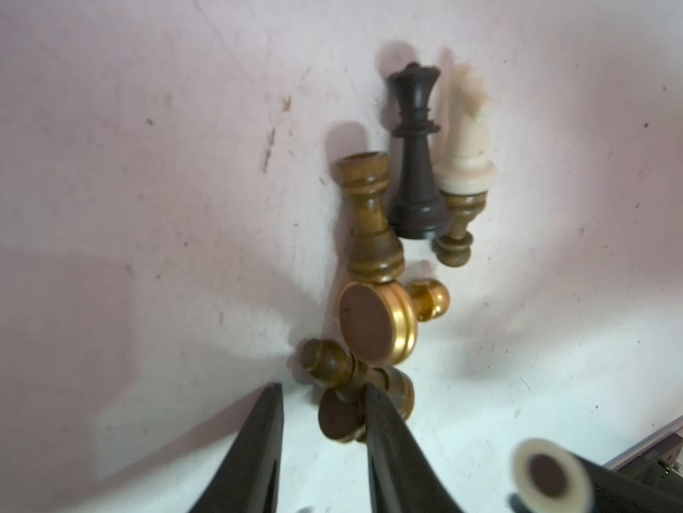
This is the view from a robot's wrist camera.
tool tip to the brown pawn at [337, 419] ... 0.008 m
